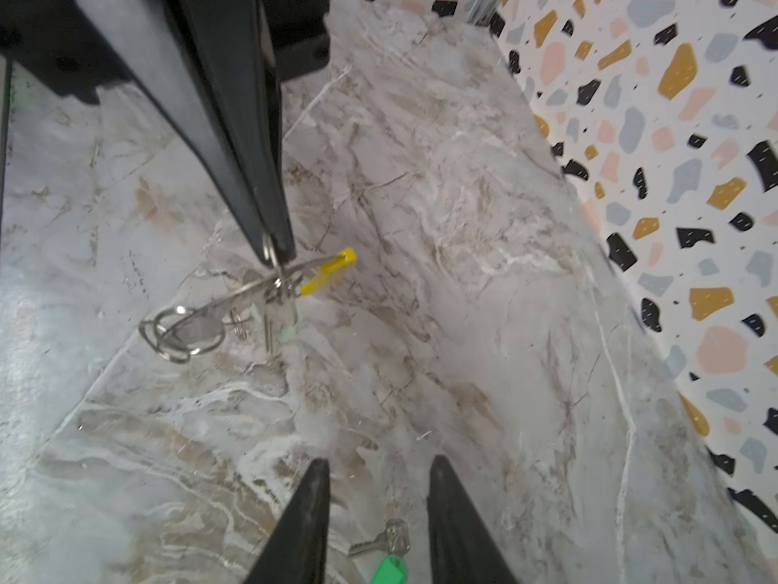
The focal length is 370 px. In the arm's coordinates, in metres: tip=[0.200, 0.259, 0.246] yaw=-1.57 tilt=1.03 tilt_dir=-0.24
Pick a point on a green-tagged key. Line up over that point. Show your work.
Green-tagged key: pixel (387, 568)
Where the gripper would land: (265, 484)
Offset right in the picture ~ 0.101 m
Offset up in the picture ~ -0.055 m
Picture right, in the arm's axes = (cos(yaw), sin(yaw)) = (cos(-1.57), sin(-1.57)) = (0.001, -1.000)
Picture up, in the arm's axes = (-sin(yaw), cos(yaw)) = (1.000, 0.001)
Move = offset right * picture right + offset up * picture up = 0.101 * (0.001, -1.000) + (-0.055) * (1.000, 0.001) = (-0.055, -0.101) m
Goal = tip + move = (0.200, 0.259) + (-0.055, -0.101) = (0.145, 0.158) m
Distance to move = sqrt((-0.055)**2 + (-0.101)**2) = 0.115 m
Lined up already (within 0.02 m)? 0.115 >= 0.02, so no
